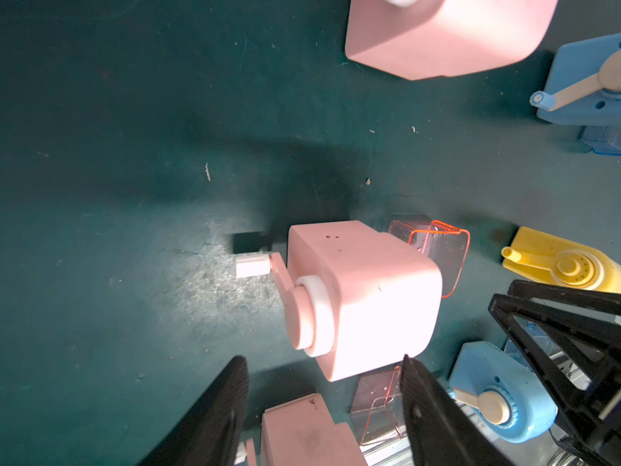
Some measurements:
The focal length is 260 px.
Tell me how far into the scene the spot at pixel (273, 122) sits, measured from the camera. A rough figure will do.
The camera is 0.15 m from the spot at pixel (273, 122).
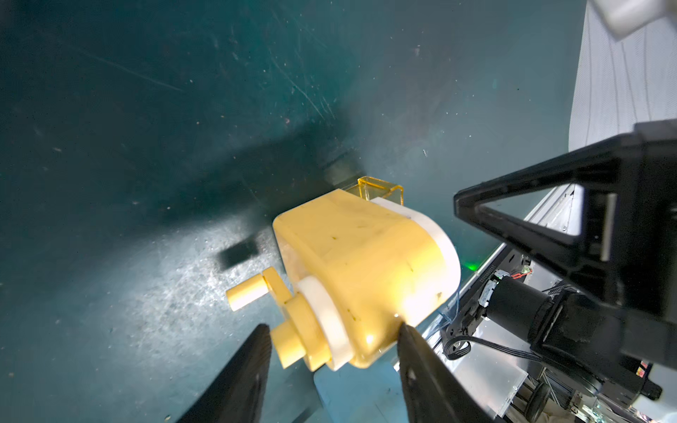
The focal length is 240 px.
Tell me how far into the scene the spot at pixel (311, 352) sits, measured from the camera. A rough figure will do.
The camera is 0.08 m from the spot at pixel (311, 352).
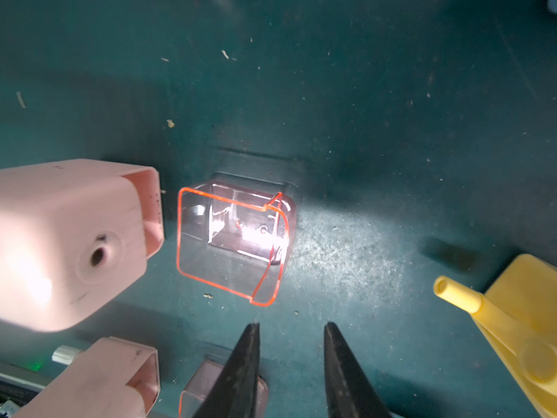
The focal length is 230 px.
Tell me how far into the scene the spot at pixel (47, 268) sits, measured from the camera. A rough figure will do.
The camera is 0.09 m from the spot at pixel (47, 268).
